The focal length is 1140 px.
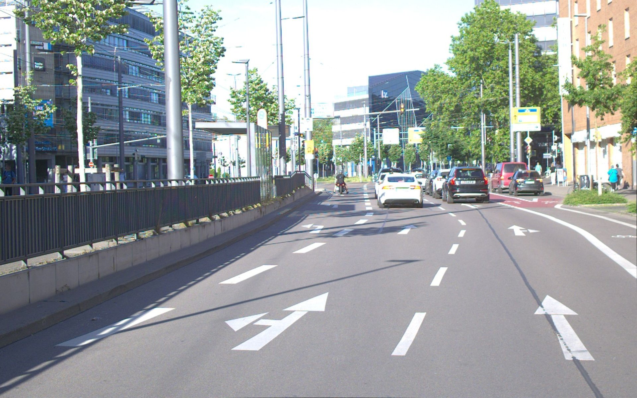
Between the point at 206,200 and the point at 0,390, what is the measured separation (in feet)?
51.6

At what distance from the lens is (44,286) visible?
1299cm

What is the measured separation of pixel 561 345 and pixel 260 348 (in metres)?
2.95

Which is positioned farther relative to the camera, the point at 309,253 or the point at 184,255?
the point at 309,253

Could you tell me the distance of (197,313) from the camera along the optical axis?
44.2 ft

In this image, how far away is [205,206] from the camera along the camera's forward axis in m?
24.1

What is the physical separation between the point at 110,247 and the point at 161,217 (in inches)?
99.2

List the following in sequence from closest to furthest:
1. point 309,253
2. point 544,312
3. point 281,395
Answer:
point 281,395, point 544,312, point 309,253

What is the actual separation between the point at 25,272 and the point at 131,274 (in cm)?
404

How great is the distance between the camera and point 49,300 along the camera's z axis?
43.1 ft

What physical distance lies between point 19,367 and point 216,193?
15.9 metres

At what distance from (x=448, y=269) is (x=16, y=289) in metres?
9.09

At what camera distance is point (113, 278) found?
16.0 m

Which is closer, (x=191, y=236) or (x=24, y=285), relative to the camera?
(x=24, y=285)

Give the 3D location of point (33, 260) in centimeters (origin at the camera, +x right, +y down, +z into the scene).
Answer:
(-324, 75, 1305)

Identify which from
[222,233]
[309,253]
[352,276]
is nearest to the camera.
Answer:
[352,276]

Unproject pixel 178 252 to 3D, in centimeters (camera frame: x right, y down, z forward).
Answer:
(-249, 103, 2059)

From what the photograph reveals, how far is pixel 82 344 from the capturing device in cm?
1102

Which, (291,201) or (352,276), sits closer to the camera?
(352,276)

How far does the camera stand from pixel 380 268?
766 inches

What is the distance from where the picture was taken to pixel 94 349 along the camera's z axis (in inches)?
422

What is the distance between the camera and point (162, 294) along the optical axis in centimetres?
1549

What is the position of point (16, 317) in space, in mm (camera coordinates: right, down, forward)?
(-3182, 1286, 12046)
